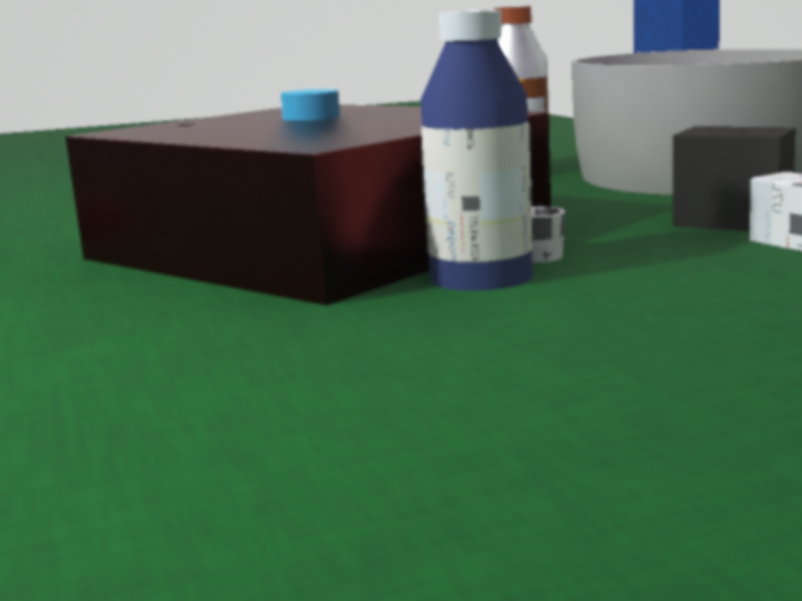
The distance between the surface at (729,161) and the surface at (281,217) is 27 cm.
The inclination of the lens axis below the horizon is 15°.
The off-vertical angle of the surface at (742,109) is 2°.
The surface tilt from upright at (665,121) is 3°.
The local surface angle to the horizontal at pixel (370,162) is 90°.
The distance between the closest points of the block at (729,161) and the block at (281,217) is 7 cm.
